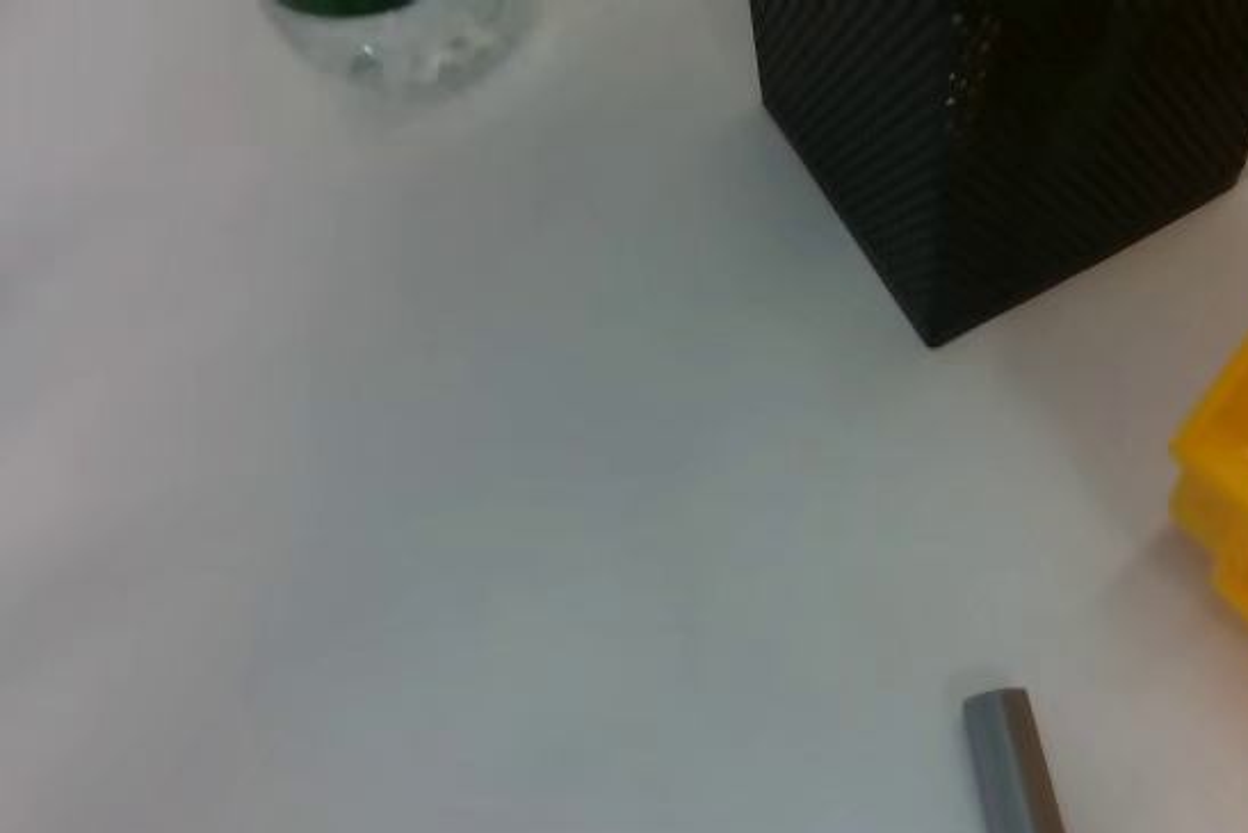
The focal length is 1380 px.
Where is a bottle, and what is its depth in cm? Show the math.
Pixel: (402, 46)
Edge pixels: (297, 49), (507, 49)
Apparent size = 507 - 297 = 210 px
Actual size ≈ 4.4 cm
Depth = focal length × actual size / apparent size = 1380 × 4.4 / 210 = 28.9 cm
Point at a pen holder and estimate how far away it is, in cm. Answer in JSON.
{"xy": [995, 142], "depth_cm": 21.7}
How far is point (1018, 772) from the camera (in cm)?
23.4
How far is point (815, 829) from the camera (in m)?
0.245
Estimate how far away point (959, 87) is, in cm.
20.0
